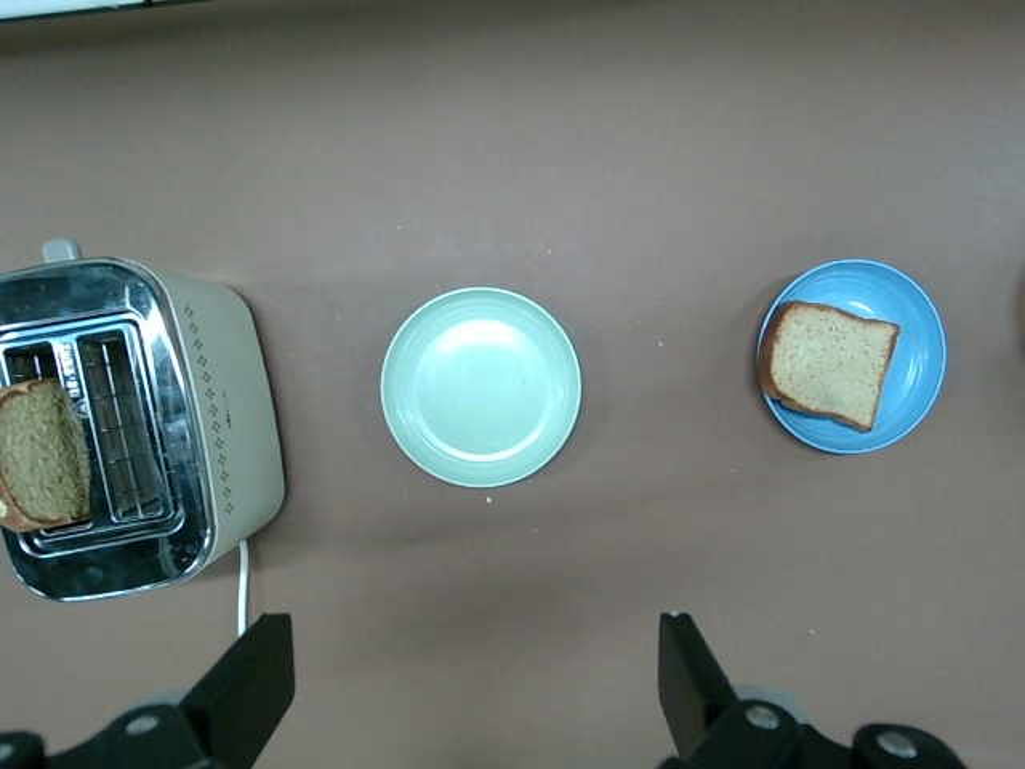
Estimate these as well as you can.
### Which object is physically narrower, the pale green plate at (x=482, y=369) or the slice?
slice

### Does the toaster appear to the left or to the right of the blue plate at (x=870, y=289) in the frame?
left

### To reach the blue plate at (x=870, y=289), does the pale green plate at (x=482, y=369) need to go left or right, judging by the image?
right

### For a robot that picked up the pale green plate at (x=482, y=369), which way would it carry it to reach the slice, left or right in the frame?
right

